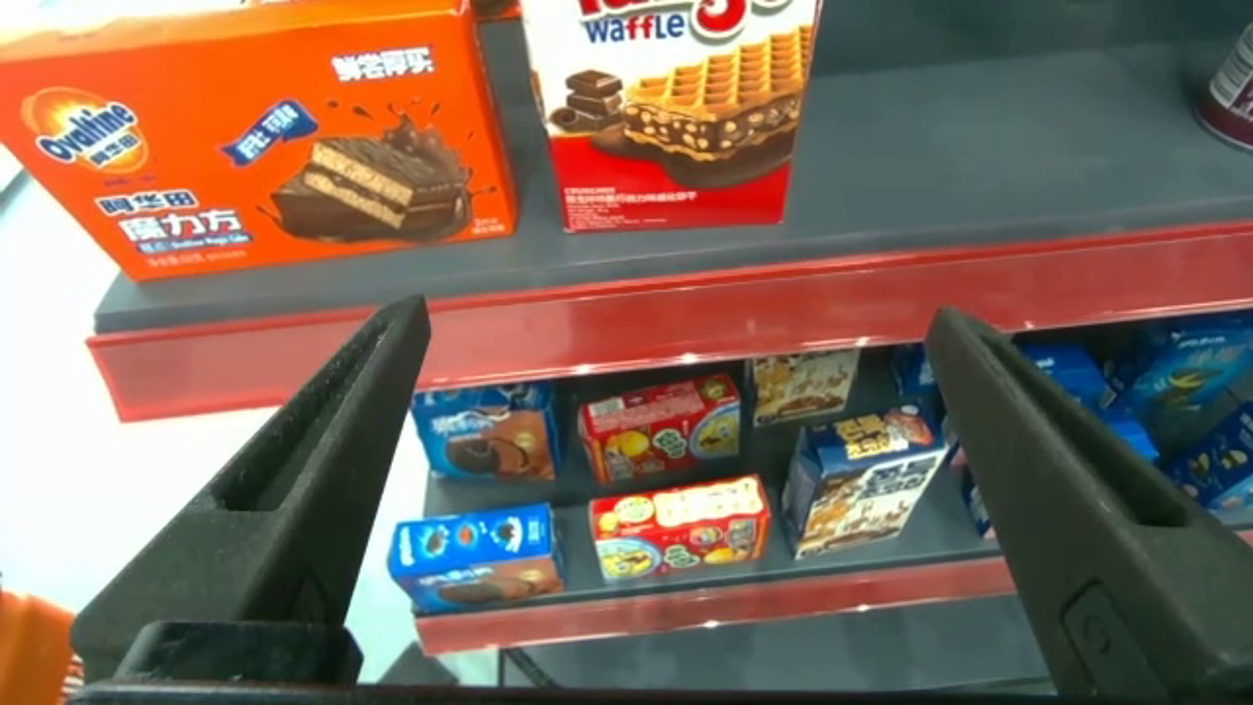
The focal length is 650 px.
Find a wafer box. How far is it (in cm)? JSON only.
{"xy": [674, 98], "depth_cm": 21.6}
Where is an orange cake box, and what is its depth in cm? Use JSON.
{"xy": [275, 159], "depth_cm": 22.3}
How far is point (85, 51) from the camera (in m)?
0.193
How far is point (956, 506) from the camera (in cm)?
56.4
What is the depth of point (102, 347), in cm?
24.9
